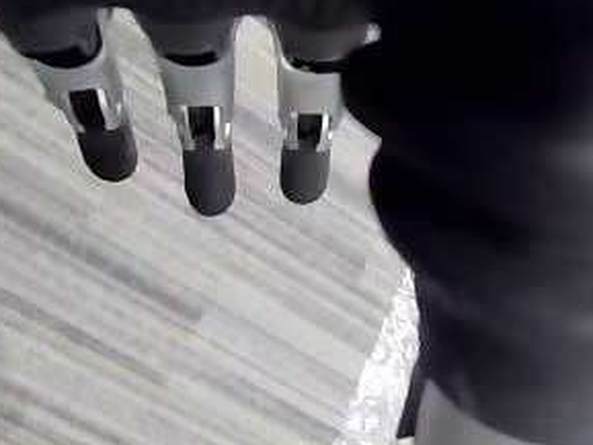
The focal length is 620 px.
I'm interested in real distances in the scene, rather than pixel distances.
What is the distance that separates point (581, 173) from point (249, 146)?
0.618m

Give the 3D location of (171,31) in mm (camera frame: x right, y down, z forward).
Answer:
(-29, -43, 145)

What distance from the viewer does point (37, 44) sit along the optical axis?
136 millimetres

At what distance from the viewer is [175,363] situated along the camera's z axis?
1.987 ft

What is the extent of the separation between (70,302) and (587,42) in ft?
1.876

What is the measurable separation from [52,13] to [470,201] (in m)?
0.085

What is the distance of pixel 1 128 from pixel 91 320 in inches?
7.94

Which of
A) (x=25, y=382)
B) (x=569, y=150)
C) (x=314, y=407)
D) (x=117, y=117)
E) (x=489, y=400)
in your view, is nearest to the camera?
(x=569, y=150)

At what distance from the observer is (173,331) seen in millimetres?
613

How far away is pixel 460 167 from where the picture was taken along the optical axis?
0.100 meters

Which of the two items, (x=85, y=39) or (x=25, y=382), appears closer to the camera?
(x=85, y=39)

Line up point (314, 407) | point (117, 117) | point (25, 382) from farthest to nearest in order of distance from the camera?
point (314, 407) → point (25, 382) → point (117, 117)

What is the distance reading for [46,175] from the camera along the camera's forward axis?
0.600 metres

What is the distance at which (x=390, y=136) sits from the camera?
0.363 feet

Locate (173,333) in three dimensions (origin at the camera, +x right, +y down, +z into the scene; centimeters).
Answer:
(-12.4, 11.2, 61.2)

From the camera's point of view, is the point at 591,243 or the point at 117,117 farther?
the point at 117,117

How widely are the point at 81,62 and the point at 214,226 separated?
51.2cm

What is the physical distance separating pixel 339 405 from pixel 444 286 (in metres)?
0.574

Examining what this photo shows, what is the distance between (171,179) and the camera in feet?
2.132

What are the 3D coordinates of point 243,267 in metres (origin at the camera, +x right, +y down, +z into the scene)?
(-0.057, 0.049, 0.657)

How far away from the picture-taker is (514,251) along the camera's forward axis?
0.341 ft

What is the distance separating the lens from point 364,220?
2.379 ft

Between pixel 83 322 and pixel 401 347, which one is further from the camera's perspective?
pixel 401 347
